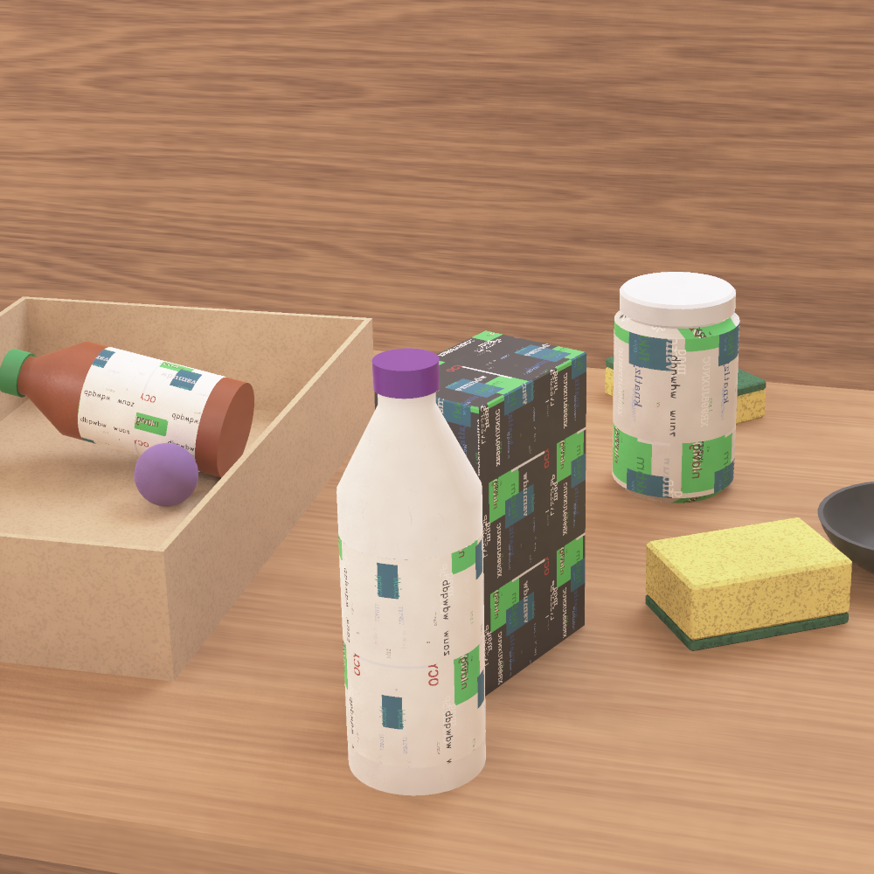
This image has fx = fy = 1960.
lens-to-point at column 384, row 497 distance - 87 centimeters
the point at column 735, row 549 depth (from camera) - 107 centimeters
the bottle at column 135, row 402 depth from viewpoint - 124 centimeters
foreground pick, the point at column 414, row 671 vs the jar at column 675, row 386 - the point at column 414, row 671
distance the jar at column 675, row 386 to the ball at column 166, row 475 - 32 centimeters
